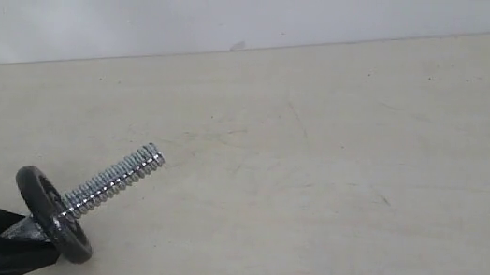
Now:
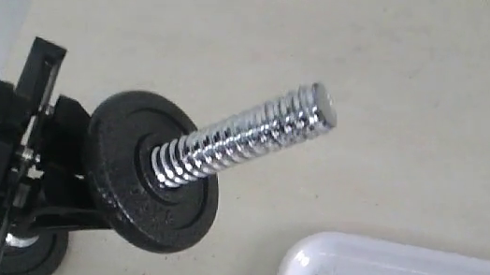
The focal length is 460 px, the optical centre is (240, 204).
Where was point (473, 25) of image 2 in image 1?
[278, 128]
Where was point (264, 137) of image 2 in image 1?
moved
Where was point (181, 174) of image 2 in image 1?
moved
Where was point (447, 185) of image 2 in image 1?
[269, 262]
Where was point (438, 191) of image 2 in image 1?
[262, 268]
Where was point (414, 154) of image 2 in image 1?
[243, 240]
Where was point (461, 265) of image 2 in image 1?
out of view
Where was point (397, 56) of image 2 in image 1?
[224, 160]
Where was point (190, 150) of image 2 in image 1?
moved
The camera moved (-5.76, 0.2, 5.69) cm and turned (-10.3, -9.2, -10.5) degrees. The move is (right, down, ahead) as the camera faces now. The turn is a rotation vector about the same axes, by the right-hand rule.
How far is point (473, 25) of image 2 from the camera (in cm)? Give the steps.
Match in image 1: (278, 128)
Lens distortion: small
Corrected for the turn = (278, 128) rotated by (10.3, 9.2, 10.5) degrees = (380, 52)
Disparity in x = 380 − 473 = -93 px
Pixels from centre = 380 − 240 = 140 px
Depth = (focal length × move right − pixels from centre × move ahead) / disparity = (460 × (-5.76) − 140 × 5.69) / (-93) = (-2649.6 − 796.6) / (-93) = -3446.2 / (-93) = 37.1 cm
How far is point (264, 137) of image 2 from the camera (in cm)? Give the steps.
Match in image 1: it moved, so can't triangulate
Depth ≈ 17.8 cm
